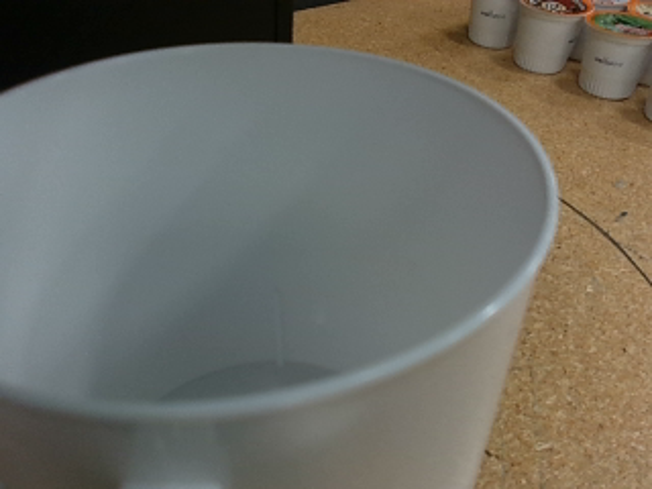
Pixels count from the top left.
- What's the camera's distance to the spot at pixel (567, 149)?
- It's 13.7 inches away.
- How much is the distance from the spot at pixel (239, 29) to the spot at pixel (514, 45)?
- Approximately 13.7 inches.
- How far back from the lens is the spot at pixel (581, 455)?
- 7.5 inches from the camera.
